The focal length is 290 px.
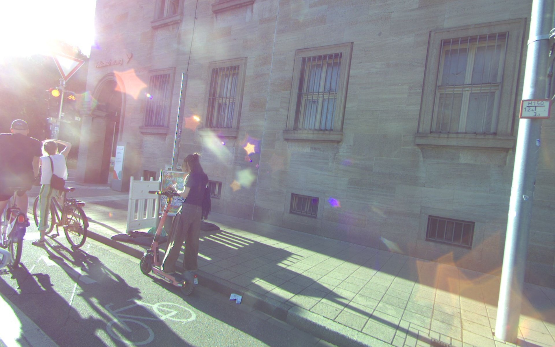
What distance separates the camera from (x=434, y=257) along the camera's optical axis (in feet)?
19.4

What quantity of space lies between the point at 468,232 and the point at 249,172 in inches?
222

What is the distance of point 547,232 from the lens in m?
4.98

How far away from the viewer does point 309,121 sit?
26.2ft

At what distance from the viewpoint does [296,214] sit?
309 inches

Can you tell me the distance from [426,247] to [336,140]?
10.0 ft

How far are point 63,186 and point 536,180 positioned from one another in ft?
21.6

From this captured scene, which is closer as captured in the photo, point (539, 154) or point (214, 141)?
point (539, 154)

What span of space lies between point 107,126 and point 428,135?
1461 cm

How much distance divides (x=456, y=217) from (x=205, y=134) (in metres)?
7.37

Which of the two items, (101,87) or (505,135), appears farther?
(101,87)

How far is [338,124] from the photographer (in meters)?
7.16

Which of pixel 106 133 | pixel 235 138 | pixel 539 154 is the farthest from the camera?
pixel 106 133

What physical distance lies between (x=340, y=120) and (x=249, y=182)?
3169 millimetres

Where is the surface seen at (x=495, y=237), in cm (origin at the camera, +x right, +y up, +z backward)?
(414, -103, -545)

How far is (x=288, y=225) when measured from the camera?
7.75m

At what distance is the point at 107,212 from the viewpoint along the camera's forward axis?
25.2 ft

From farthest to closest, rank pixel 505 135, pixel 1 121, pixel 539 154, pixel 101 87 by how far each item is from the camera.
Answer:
pixel 1 121
pixel 101 87
pixel 505 135
pixel 539 154

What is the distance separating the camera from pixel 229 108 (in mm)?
9098

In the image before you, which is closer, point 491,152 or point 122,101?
point 491,152

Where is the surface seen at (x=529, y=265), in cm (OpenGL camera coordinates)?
(277, -90, -315)

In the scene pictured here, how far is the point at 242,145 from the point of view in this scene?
8.75 meters

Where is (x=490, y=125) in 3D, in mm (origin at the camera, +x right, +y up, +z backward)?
(4334, 1108, -5841)
